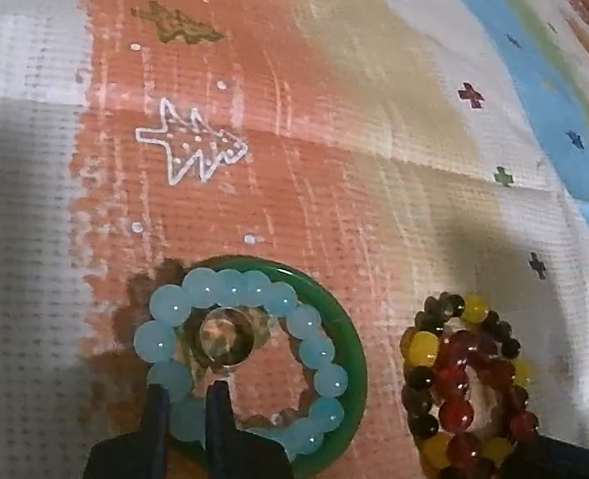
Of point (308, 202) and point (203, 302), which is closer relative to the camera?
point (203, 302)

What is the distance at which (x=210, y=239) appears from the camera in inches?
6.52

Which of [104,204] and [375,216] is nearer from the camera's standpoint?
[104,204]

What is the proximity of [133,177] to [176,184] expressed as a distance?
0.015m

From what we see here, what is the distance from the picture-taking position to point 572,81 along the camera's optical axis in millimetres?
481

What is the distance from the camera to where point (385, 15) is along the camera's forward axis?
0.312 metres

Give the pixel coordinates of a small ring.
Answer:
[226,335]

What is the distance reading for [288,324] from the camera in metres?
0.164

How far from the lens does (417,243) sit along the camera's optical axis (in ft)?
0.714

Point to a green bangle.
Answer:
(356, 370)

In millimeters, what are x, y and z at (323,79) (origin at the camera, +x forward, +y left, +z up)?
(239, -16, 78)

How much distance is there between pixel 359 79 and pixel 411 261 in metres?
0.104

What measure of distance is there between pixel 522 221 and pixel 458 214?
0.195ft

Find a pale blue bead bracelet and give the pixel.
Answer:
(308, 335)

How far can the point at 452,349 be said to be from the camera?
0.194m

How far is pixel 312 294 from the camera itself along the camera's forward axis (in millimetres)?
171

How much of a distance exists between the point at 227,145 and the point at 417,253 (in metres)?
0.092

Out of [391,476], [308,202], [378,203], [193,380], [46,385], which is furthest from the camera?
[378,203]

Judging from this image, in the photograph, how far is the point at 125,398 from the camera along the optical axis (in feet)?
0.420

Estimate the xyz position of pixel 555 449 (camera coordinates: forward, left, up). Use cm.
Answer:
(17.1, -10.9, -7.9)
